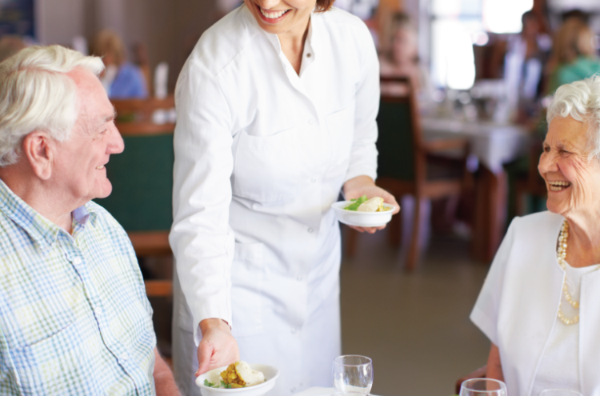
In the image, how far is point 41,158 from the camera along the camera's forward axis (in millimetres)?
1456

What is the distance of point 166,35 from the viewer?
9.61 m

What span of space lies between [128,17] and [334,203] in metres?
8.03

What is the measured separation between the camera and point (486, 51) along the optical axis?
349 inches

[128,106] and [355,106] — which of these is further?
[128,106]

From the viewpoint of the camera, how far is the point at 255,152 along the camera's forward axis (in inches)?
74.5

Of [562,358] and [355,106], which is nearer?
[562,358]

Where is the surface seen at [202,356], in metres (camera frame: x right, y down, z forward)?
(-0.18, 0.30, 1.50)

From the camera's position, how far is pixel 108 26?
9.34m

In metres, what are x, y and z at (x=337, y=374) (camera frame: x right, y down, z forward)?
(0.06, 0.30, 1.37)

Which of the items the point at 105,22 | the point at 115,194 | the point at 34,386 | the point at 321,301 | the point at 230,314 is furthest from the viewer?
the point at 105,22

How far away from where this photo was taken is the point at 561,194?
5.97 feet

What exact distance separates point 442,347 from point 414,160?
177cm

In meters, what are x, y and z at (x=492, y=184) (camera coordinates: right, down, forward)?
(1.35, -0.10, 5.57)

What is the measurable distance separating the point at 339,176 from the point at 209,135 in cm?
45

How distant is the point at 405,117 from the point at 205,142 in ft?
12.6

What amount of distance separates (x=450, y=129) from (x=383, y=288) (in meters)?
1.41

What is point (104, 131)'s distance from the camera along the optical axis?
60.6 inches

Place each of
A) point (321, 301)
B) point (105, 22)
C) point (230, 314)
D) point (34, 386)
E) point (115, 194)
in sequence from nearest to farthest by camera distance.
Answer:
point (34, 386)
point (230, 314)
point (321, 301)
point (115, 194)
point (105, 22)

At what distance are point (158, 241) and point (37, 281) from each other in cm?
151

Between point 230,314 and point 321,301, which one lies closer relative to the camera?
point 230,314

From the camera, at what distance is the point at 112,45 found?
271 inches

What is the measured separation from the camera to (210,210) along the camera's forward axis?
5.77 feet
